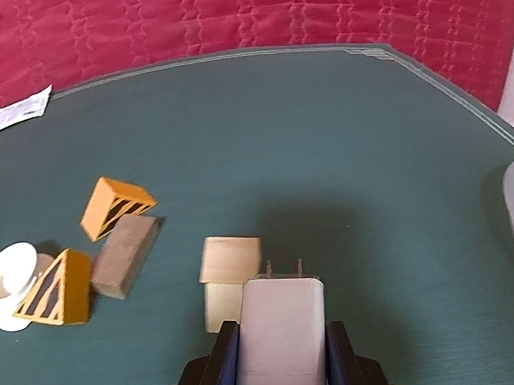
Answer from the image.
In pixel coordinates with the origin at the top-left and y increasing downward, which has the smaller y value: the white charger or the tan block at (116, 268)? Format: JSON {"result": "the tan block"}
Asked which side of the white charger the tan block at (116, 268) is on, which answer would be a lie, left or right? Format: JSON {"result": "right"}
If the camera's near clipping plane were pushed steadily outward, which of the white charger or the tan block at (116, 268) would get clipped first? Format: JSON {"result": "the white charger"}
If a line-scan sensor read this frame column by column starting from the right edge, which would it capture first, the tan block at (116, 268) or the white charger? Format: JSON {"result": "the white charger"}
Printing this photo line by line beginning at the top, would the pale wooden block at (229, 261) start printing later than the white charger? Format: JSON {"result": "no"}
